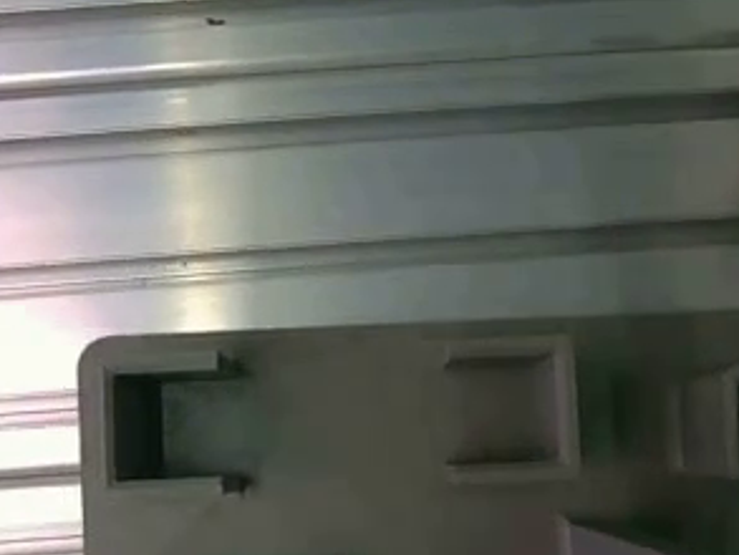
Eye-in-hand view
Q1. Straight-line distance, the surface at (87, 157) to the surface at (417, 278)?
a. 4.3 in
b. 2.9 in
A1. a

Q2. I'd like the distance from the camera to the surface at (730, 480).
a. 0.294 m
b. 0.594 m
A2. a

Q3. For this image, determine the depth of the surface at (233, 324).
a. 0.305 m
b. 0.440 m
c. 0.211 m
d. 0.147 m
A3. a

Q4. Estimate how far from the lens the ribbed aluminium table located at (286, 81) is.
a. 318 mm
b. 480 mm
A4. a

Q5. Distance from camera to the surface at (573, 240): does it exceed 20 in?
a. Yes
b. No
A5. b

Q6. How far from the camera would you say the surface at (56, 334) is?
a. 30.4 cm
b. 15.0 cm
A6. a

